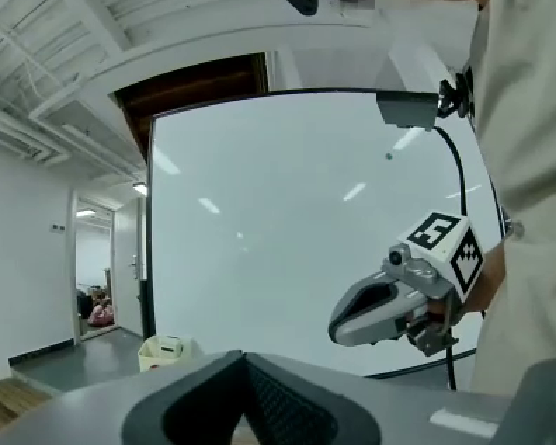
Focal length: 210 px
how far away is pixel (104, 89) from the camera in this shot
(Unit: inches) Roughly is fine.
48 inches
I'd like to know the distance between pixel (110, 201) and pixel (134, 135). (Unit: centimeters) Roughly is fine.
179 centimeters
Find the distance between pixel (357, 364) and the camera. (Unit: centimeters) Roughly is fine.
49 centimeters
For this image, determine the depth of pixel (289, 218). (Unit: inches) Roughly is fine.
22 inches
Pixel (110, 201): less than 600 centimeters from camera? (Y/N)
Y
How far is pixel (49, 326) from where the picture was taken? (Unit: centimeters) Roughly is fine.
134 centimeters
